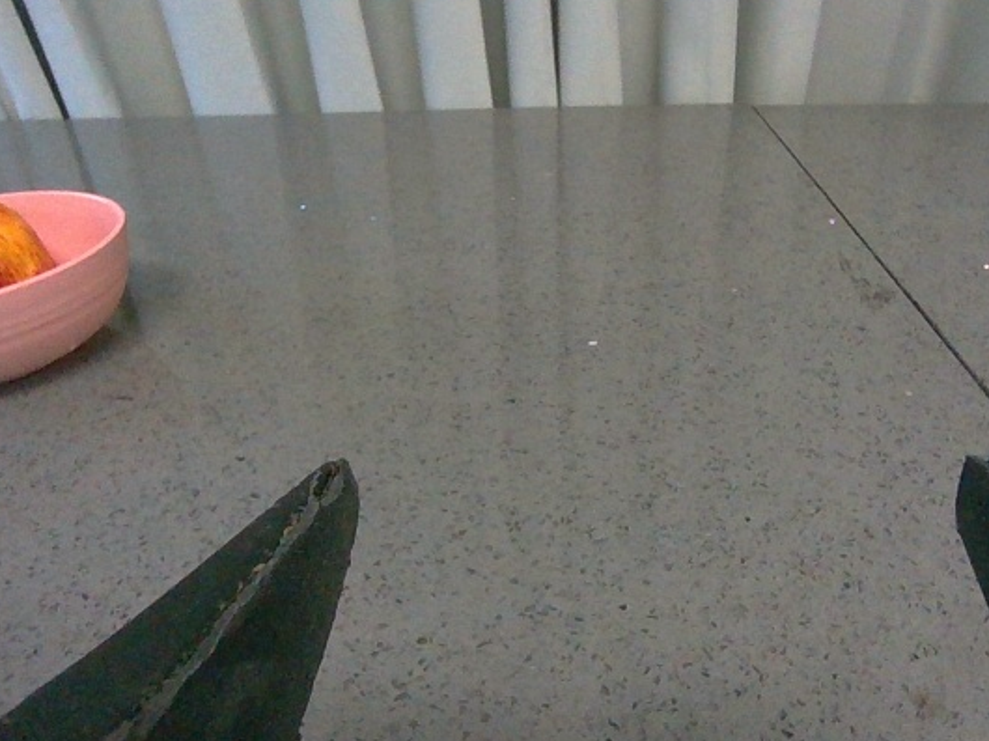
The bowl @ column 34, row 320 lies ahead of the gripper tips, along the gripper axis, by 18.0 centimeters.
The side of the gripper that the apple @ column 12, row 254 is on is the left.
The camera is separated from the apple @ column 12, row 254 by 33.4 centimeters.
Measured left/right from the fingertips, the bowl @ column 34, row 320 sits 22.8 centimeters left.
